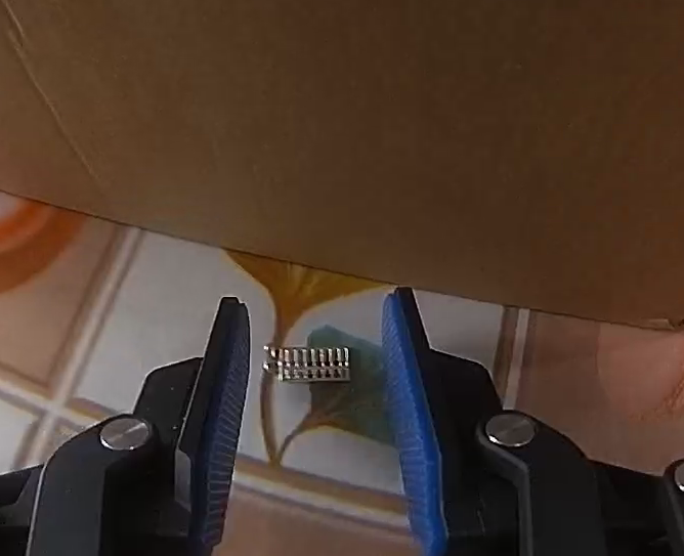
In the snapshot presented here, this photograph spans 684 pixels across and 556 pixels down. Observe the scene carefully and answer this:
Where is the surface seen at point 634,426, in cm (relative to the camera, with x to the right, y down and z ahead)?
(6.3, 3.5, 12.5)

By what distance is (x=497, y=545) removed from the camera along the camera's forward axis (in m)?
0.072

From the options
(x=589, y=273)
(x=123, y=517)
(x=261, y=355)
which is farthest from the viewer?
(x=261, y=355)

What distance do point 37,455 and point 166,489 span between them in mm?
71

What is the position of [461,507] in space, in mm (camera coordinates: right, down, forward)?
(15, 30, 77)

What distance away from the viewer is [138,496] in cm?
7.4

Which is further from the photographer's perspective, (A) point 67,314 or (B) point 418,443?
(A) point 67,314

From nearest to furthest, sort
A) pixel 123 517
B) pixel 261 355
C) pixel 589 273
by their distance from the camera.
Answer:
pixel 123 517 → pixel 589 273 → pixel 261 355

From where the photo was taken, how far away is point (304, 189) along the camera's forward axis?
0.375 feet

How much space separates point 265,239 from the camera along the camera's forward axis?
137mm

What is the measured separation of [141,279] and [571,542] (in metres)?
0.116

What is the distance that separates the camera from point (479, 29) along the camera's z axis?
2.72 inches

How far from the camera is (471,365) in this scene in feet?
0.338

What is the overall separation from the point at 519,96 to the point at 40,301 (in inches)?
4.87

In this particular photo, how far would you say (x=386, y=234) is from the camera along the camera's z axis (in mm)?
122

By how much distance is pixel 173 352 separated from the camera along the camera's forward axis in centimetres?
13.9

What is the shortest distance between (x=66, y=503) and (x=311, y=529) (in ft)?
0.213

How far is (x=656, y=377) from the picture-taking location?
0.424 ft

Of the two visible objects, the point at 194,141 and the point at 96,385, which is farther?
the point at 96,385

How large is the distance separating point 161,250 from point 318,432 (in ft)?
0.194

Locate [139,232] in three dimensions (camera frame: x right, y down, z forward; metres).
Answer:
(-0.051, -0.010, 0.153)

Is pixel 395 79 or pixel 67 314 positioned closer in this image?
pixel 395 79
